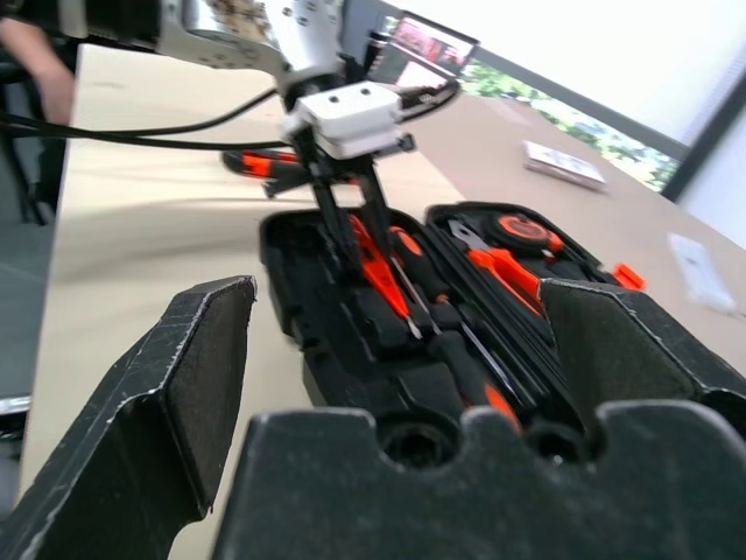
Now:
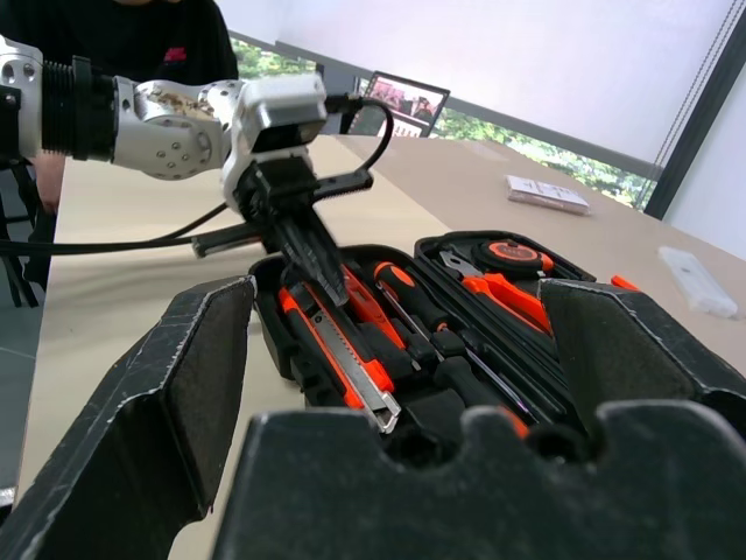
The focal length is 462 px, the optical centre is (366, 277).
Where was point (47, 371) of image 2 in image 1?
[57, 307]
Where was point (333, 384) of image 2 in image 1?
[332, 347]
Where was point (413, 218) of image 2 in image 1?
[425, 180]
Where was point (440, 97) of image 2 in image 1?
[468, 47]
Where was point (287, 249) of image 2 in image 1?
moved
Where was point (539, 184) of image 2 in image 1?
[558, 155]
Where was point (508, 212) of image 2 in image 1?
[523, 181]
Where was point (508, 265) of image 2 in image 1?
[516, 241]
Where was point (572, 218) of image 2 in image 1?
[587, 194]
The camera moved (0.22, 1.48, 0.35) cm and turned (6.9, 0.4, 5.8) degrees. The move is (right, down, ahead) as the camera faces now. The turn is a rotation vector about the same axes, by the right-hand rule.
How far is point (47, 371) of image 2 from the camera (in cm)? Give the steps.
Same point in image 1: (57, 307)
Lens distortion: small
With the camera's turn undone = (57, 307) rotated by (-6.9, -0.4, -5.8) degrees = (54, 396)
Disparity in y = 396 − 371 = 25 px
Pixels from centre = 396 − 277 = 119 px
Depth = (focal length × move down − pixels from centre × move ahead) / disparity = (462 × 1.48 − 119 × 0.35) / 25 = (683.76 − 41.65) / 25 = 642.11 / 25 = 25.7 cm
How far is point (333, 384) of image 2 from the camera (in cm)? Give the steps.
Same point in image 1: (332, 347)
Lens distortion: small
With the camera's turn undone = (332, 347) rotated by (-6.9, -0.4, -5.8) degrees = (338, 409)
Disparity in y = 409 − 384 = 25 px
Pixels from centre = 409 − 277 = 132 px
Depth = (focal length × move down − pixels from centre × move ahead) / disparity = (462 × 1.48 − 132 × 0.35) / 25 = (683.76 − 46.2) / 25 = 637.56 / 25 = 25.5 cm
